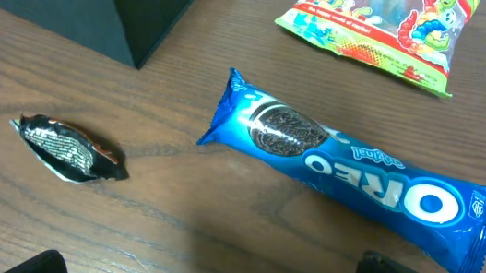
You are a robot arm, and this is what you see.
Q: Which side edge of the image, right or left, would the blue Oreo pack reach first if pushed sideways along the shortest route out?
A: right
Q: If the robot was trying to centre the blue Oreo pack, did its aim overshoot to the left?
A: yes
